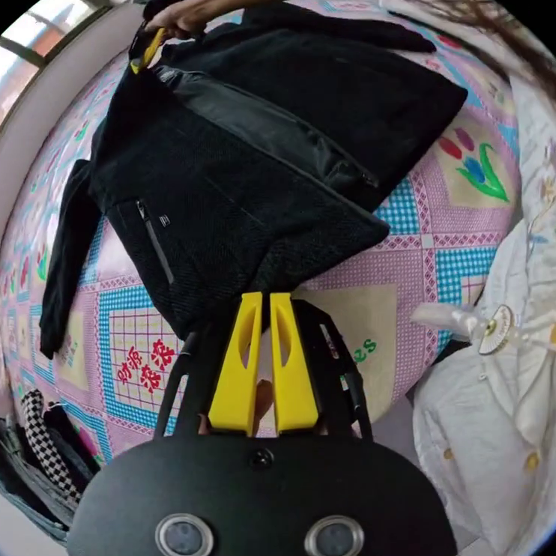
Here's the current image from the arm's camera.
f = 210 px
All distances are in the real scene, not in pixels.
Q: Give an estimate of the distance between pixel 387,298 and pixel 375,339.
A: 0.045 m.
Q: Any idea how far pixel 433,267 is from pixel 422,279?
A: 0.020 m.
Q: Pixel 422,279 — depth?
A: 0.200 m.
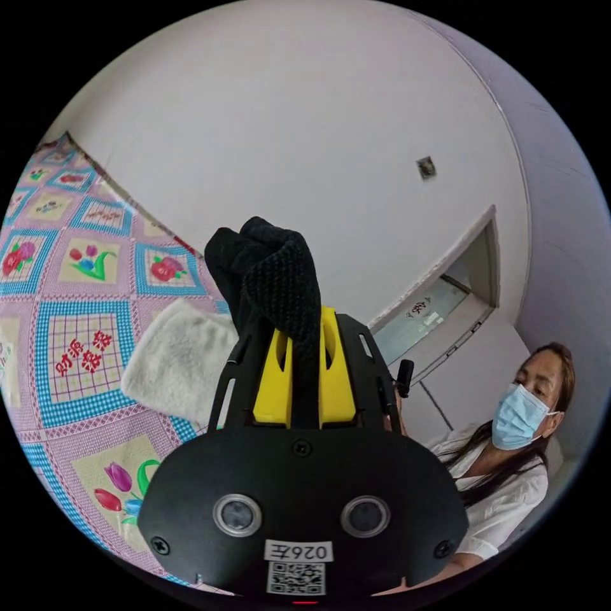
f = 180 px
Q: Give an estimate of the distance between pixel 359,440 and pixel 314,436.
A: 0.015 m.
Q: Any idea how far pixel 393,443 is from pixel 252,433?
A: 0.047 m.
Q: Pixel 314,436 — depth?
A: 0.049 m.
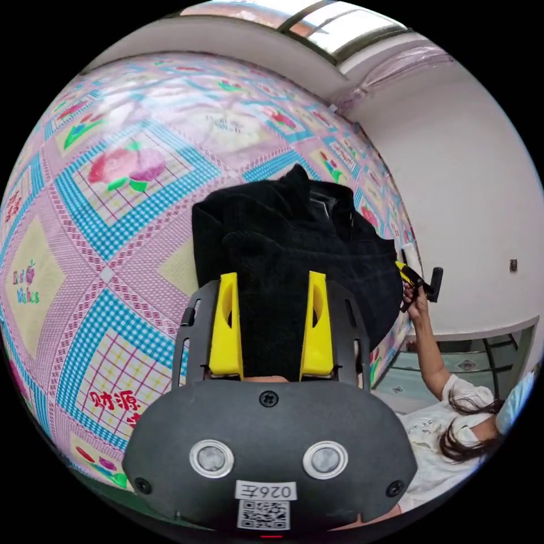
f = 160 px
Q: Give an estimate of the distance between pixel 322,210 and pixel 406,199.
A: 1.156 m.
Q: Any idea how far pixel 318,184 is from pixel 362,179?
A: 0.444 m.
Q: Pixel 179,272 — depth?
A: 0.171 m.
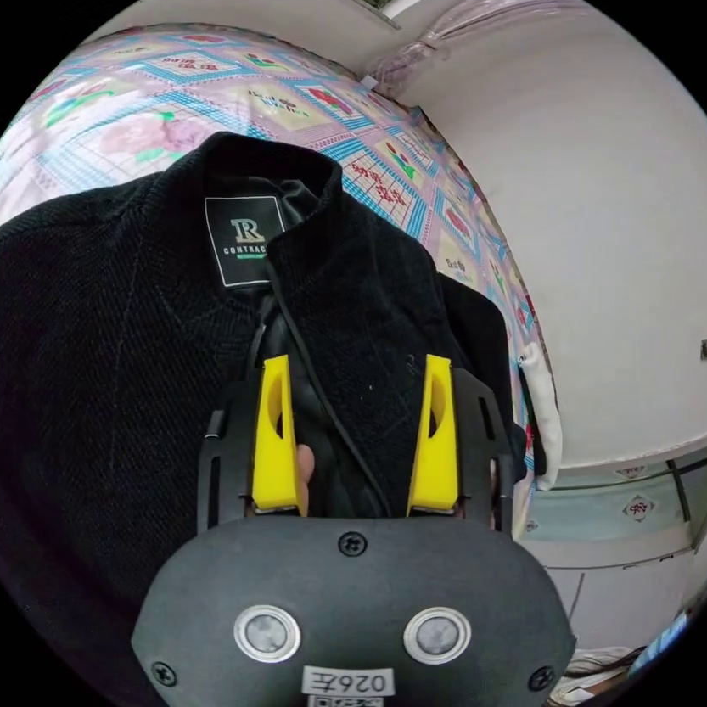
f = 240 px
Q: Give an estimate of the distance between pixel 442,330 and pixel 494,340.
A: 0.082 m.
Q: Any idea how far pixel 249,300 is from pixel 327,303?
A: 0.055 m.
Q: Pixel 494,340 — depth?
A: 0.271 m.
